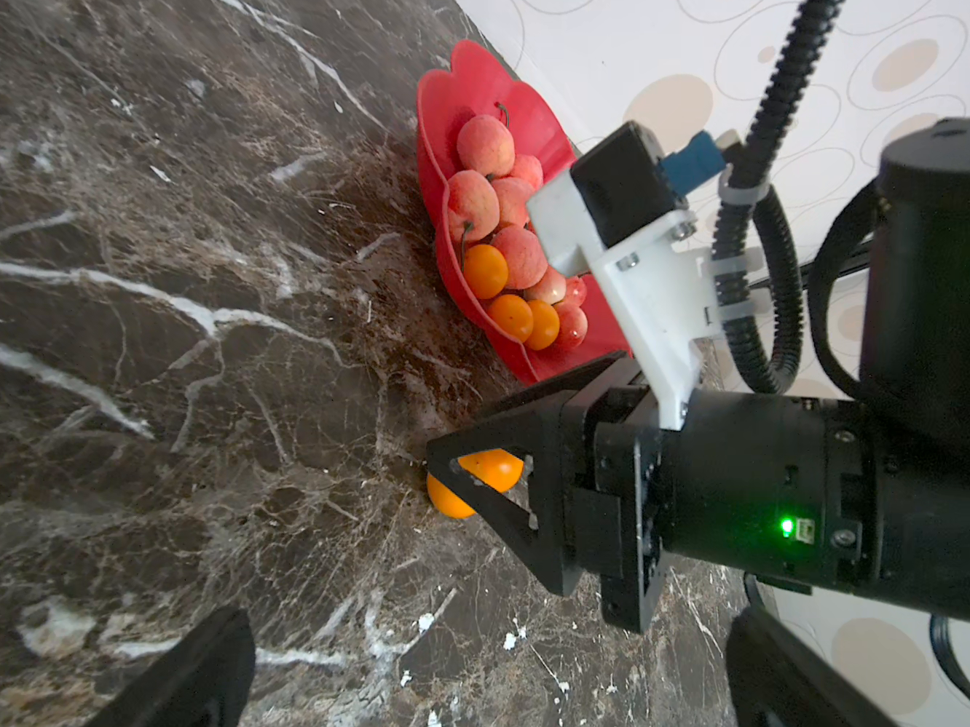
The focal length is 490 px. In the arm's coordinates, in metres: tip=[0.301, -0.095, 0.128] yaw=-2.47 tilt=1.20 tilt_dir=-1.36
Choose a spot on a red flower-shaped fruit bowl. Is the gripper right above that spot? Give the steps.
Red flower-shaped fruit bowl: pixel (445, 92)
Spot straight below the gripper: (213, 640)
Offset right in the picture ≈ 0.040 m
Offset up in the picture ≈ 0.271 m
Picture right, in the arm's axes = (cos(yaw), sin(yaw)) = (cos(-2.47), sin(-2.47)) = (-0.783, -0.622)
Picture up, in the arm's axes = (-sin(yaw), cos(yaw)) = (0.622, -0.783)
Move = offset right * picture right + offset up * picture up = 0.040 * (-0.783, -0.622) + 0.271 * (0.622, -0.783) = (0.137, -0.237) m
New position = tip + move = (0.301, -0.095) + (0.137, -0.237) = (0.438, -0.332) m
Length of the move = sqrt(0.137^2 + (-0.237)^2) = 0.274 m
Lined up (within 0.02 m)? 0.274 >= 0.02, so no
